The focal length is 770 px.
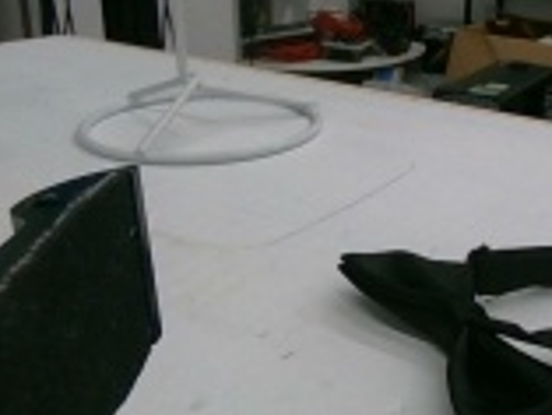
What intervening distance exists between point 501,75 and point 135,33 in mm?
887

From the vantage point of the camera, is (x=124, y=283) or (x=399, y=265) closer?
(x=124, y=283)

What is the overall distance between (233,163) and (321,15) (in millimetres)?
2763

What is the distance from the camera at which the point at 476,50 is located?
2.67m

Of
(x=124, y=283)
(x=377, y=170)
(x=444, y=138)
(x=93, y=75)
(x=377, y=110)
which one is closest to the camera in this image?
(x=124, y=283)

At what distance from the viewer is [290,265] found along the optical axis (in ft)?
0.97

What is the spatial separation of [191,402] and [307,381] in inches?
1.27

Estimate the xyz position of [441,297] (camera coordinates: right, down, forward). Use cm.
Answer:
(5.2, 2.8, 23.7)

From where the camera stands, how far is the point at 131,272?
0.306 ft

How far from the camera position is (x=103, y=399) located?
0.09m

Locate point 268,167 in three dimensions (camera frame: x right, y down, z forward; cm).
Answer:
(-0.2, -2.1, 39.8)

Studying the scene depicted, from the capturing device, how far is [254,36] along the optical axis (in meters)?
3.09

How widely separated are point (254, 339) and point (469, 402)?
78 millimetres

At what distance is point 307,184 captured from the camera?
374 millimetres

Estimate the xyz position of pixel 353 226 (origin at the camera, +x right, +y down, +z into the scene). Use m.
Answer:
(0.034, 0.008, 0.325)

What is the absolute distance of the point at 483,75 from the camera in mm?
1802

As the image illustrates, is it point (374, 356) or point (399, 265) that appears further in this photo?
point (399, 265)

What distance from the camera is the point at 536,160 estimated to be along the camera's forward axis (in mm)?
391

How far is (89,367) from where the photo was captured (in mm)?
84

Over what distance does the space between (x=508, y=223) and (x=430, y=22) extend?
11.066ft

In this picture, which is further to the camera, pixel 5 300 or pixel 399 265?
pixel 399 265

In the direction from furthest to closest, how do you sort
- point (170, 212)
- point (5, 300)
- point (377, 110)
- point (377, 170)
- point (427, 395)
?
point (377, 110) → point (377, 170) → point (170, 212) → point (427, 395) → point (5, 300)

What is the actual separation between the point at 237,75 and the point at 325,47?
254.2cm
